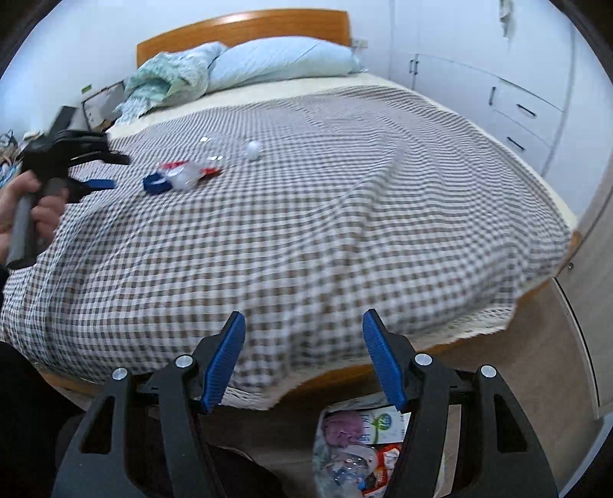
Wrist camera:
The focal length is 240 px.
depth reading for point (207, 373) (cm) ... 7.6
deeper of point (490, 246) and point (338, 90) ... point (338, 90)
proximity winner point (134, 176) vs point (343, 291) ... point (343, 291)
